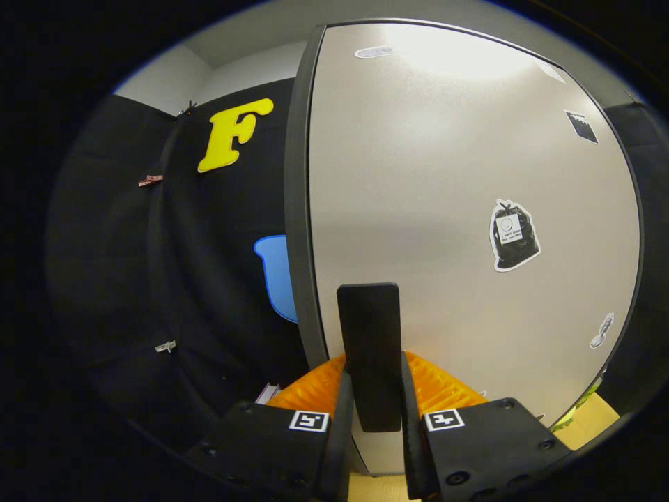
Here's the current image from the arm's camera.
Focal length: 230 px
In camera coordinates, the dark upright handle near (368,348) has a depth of 110 millimeters.
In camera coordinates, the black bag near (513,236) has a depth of 117 millimeters.
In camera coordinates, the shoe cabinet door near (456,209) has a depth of 127 millimeters.
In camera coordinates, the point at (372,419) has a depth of 109 millimeters.
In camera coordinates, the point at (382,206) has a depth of 139 millimeters.
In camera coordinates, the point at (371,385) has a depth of 109 millimeters.
